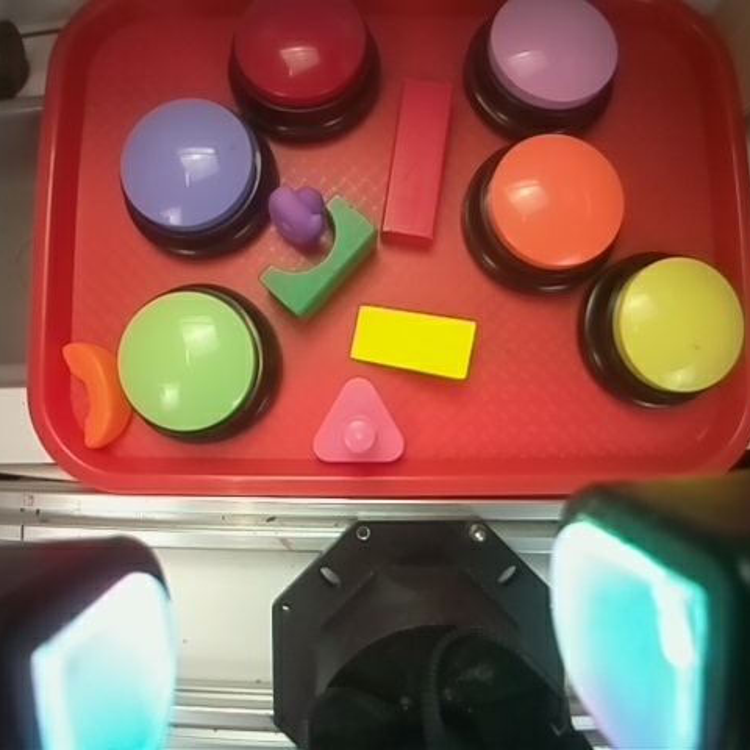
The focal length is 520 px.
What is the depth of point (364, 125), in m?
0.292
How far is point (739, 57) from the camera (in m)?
0.271
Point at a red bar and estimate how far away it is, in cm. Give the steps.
Location: (424, 113)
Endpoints: (406, 243), (429, 81)
Size in pixels = sqrt((429 - 406)^2 + (243 - 81)^2) = 164 px
Real size ≈ 9.3 cm
Distance = focal length * real size / size in pixels = 520 * 9.3 / 164 = 29.5 cm
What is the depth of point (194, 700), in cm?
27.3
